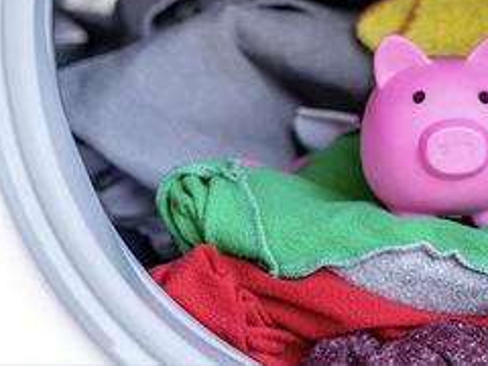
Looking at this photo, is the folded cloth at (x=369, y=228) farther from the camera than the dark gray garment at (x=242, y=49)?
No
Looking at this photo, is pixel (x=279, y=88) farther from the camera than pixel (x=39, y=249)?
Yes
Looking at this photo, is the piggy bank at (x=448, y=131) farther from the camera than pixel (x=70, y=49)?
No
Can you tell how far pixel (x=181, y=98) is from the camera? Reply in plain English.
The estimated depth of pixel (x=181, y=98) from the camera is 1.28 metres.
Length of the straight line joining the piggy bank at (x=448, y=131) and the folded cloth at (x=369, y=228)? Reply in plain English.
distance from the piggy bank at (x=448, y=131) to the folded cloth at (x=369, y=228) is roughly 0.06 metres
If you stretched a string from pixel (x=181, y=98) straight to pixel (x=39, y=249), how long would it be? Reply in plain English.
The Euclidean distance from pixel (x=181, y=98) to pixel (x=39, y=249) measures 0.22 metres.
